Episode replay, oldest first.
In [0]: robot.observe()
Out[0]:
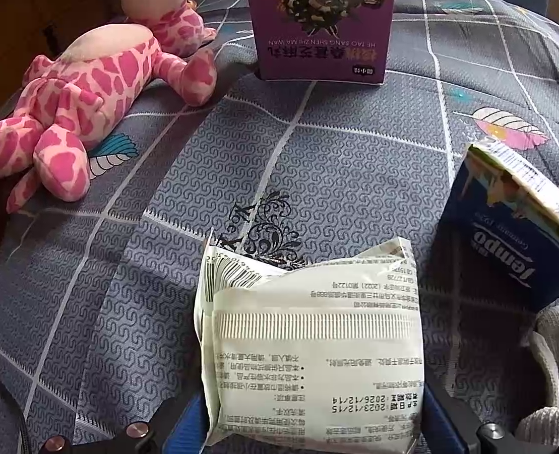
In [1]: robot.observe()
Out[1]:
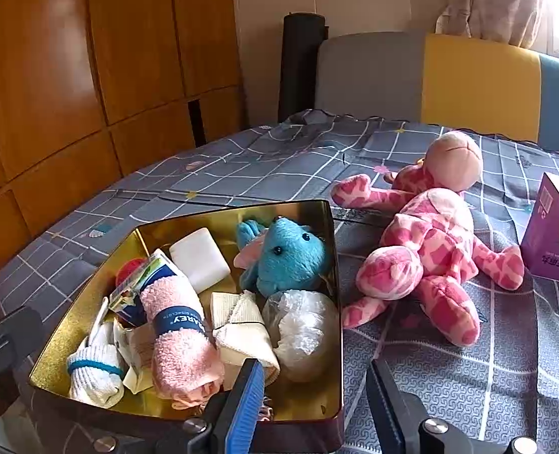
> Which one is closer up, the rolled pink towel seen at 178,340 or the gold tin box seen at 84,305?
rolled pink towel
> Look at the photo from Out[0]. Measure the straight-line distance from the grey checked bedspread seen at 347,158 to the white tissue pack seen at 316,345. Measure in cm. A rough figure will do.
12
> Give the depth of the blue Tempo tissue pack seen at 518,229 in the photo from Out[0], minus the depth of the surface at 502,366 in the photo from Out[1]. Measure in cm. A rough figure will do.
-9
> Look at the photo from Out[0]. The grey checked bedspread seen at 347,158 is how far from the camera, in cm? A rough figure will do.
18
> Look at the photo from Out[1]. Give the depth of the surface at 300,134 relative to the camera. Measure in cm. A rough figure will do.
89
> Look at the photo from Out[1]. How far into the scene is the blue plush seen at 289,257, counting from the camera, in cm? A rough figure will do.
27
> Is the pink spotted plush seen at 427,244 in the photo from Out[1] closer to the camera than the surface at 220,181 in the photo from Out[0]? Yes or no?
no
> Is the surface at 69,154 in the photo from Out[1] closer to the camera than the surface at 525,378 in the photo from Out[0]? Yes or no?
no
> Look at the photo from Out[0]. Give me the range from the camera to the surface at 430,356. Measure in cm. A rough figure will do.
10
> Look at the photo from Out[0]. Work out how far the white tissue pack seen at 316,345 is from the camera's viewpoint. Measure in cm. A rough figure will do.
9
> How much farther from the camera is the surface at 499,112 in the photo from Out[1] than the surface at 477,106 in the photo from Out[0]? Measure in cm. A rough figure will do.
50
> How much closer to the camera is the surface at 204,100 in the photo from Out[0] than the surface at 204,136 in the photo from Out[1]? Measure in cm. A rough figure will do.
106
